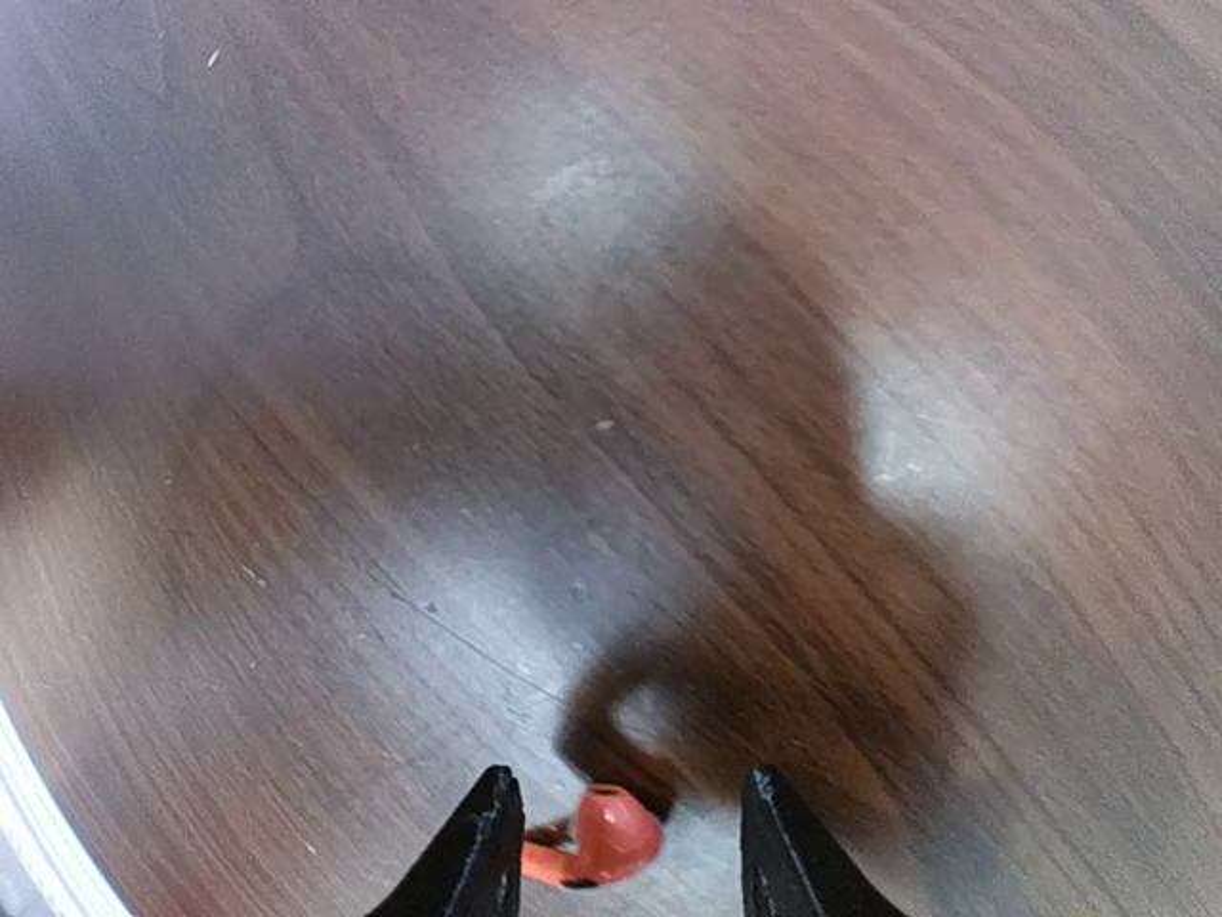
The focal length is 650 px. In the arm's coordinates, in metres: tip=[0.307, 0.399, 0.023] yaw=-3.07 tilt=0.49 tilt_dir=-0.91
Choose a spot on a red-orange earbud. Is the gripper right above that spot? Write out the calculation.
Red-orange earbud: at (617, 830)
Spot straight below the gripper: (644, 779)
Gap right in the image: about -0.002 m
Gap up in the image: about -0.007 m
Image right, in the arm's axes = (cos(yaw), sin(yaw)) = (cos(-3.07), sin(-3.07)) = (-0.997, -0.072)
Image up, in the arm's axes = (-sin(yaw), cos(yaw)) = (0.072, -0.997)
Move = gap right * image right + gap up * image up = -0.002 * (-0.997, -0.072) + (-0.007) * (0.072, -0.997) = (0.001, 0.007) m
Goal = tip + move = (0.307, 0.399) + (0.001, 0.007) = (0.308, 0.406) m
Distance to move = sqrt(0.001^2 + 0.007^2) = 0.007 m
Lined up (within 0.02 m)? 0.007 < 0.02, so yes
